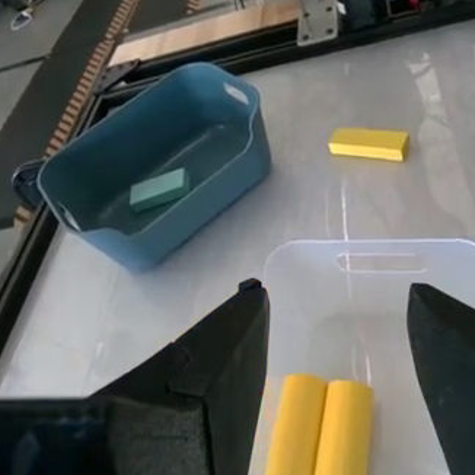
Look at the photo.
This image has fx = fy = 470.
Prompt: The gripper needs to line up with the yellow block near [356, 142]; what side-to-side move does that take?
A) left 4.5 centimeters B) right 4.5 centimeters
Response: B

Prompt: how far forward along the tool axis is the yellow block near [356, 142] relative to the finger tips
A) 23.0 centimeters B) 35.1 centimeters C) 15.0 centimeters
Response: B

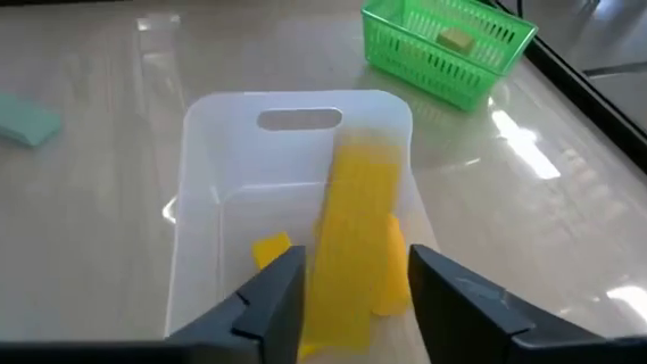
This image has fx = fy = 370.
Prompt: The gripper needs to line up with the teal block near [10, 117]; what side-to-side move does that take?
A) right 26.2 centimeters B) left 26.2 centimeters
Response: B

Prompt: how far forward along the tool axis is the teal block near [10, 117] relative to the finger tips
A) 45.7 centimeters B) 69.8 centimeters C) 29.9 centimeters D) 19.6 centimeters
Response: D

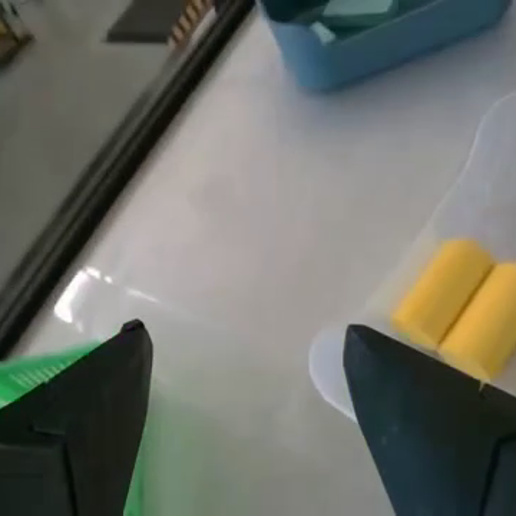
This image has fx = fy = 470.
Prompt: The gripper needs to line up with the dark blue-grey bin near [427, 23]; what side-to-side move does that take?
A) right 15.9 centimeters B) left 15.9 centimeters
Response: A

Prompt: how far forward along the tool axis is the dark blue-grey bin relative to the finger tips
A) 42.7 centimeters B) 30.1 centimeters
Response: B

